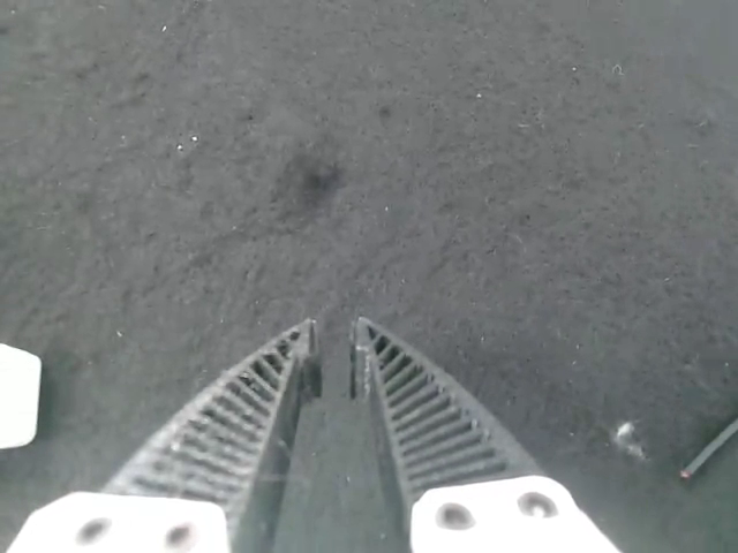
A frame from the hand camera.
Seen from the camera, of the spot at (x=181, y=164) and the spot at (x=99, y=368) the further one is the spot at (x=181, y=164).
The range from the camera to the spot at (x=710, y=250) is 19.7 cm.
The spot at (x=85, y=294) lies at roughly 19.0 cm from the camera.
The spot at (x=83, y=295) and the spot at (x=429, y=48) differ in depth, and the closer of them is the spot at (x=83, y=295).
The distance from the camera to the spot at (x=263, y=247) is 19.7 cm.
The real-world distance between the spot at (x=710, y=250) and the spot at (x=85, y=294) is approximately 23.1 cm.
